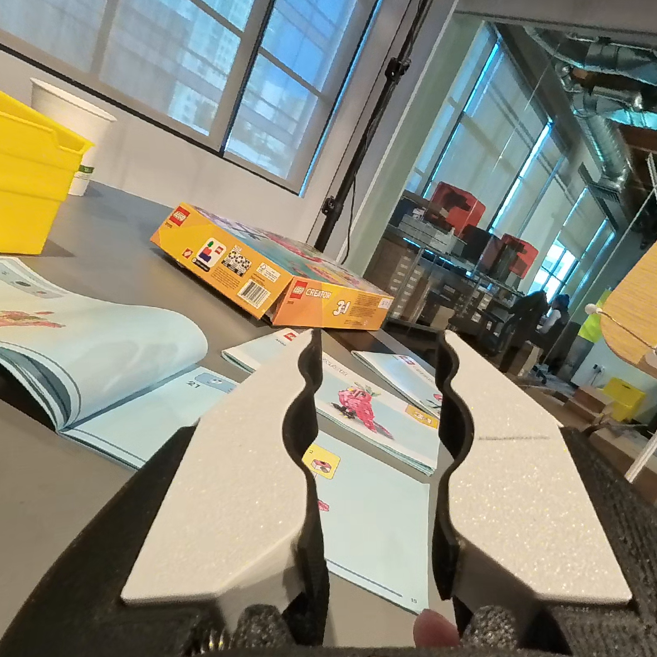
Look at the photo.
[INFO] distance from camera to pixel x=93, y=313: 304 mm
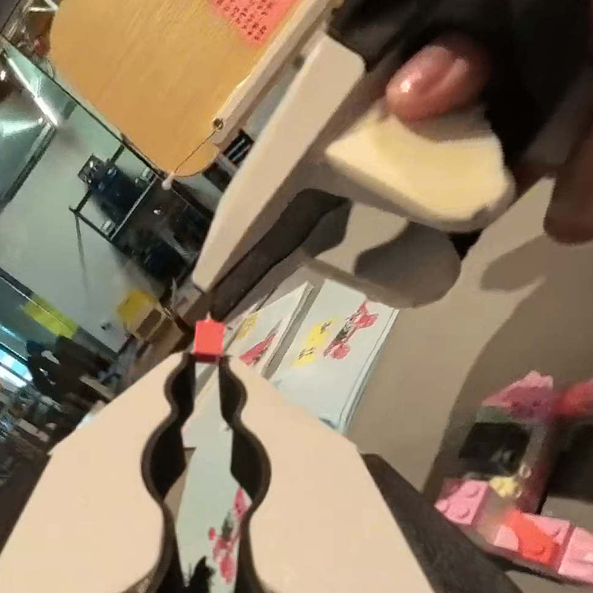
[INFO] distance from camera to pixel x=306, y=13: 565 mm
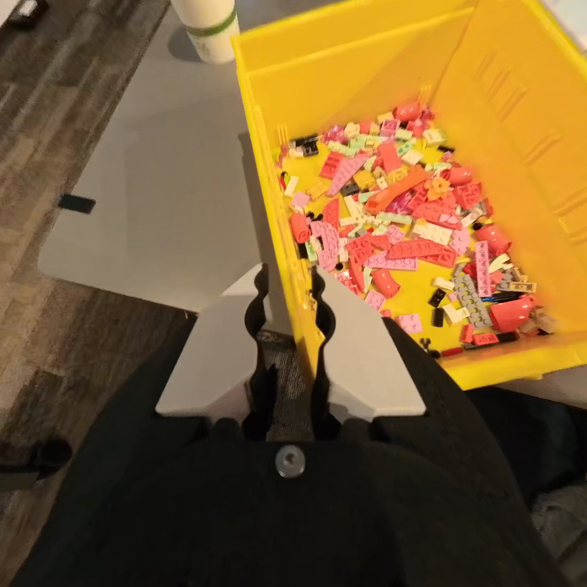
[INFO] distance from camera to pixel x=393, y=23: 204 mm
